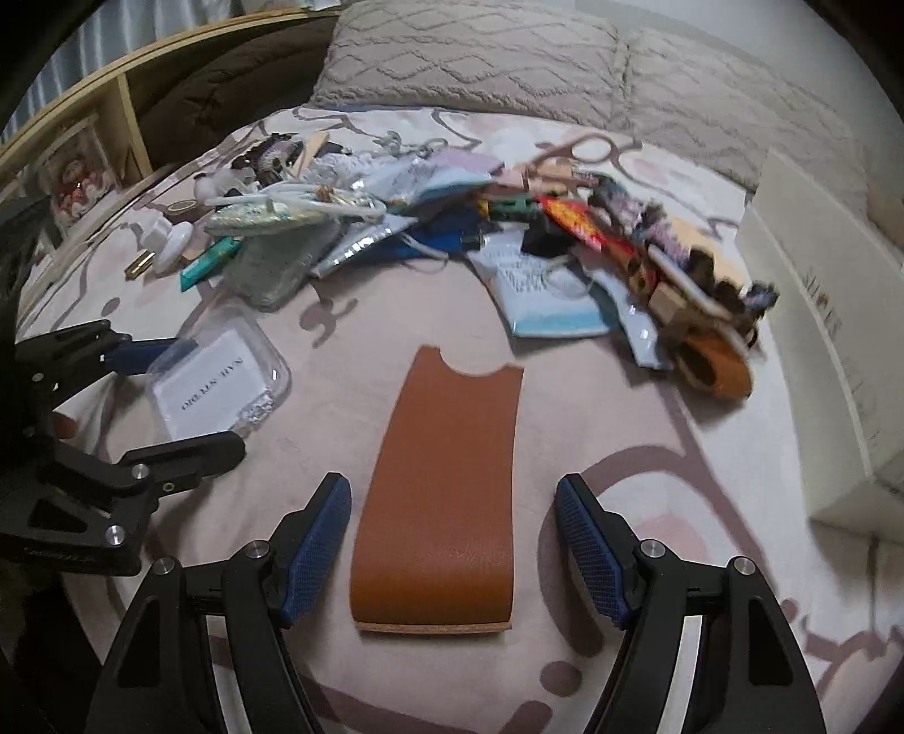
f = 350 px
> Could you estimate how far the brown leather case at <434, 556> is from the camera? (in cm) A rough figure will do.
Approximately 9 centimetres.
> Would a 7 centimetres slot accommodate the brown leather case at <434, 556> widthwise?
Yes.
